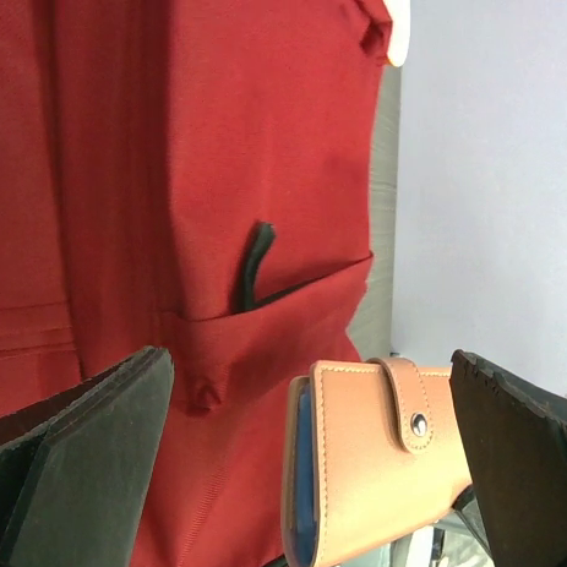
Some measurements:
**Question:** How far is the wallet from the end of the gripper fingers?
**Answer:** It's 66 millimeters.

